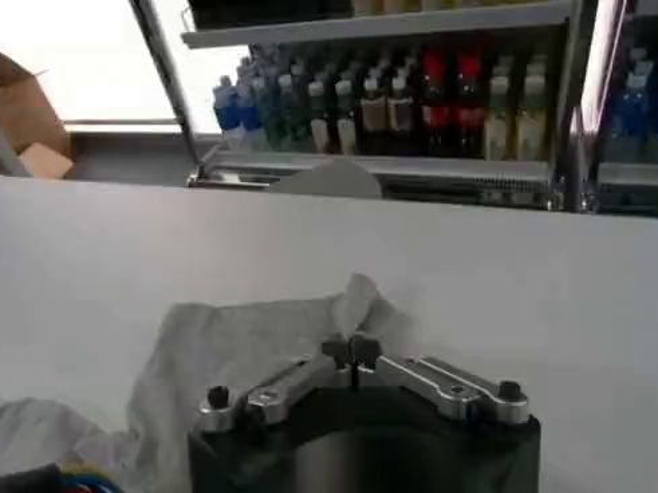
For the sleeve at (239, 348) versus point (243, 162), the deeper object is point (243, 162).
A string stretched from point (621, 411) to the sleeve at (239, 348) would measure 17.5 centimeters.
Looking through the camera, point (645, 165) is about 90.7 centimeters away.
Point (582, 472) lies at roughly 15.8 centimeters from the camera.
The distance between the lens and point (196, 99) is 206.7 centimeters.
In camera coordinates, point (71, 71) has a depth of 229.5 centimeters.
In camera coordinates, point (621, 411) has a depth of 17.1 centimeters.
